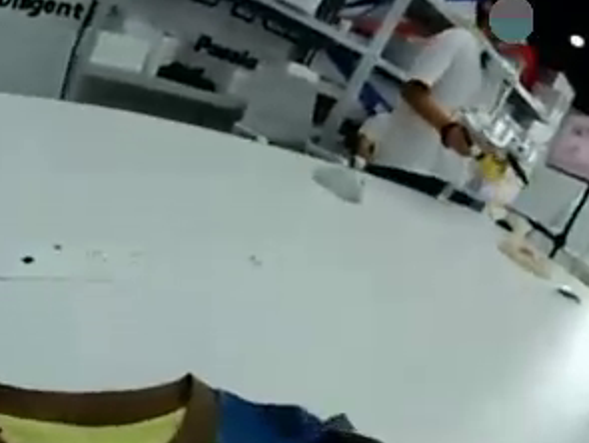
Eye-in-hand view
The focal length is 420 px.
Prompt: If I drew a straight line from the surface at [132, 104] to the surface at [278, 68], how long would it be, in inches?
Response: Roughly 30.3 inches in a straight line.

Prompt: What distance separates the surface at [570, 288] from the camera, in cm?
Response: Its depth is about 115.4 centimetres.

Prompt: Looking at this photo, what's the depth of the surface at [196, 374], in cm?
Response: 24.9 centimetres, roughly.

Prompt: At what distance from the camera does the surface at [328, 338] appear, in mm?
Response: The camera is 346 millimetres from the surface at [328, 338].

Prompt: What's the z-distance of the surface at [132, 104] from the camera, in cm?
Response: It's about 188.0 centimetres away.

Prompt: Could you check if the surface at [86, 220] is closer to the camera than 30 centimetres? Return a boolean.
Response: False

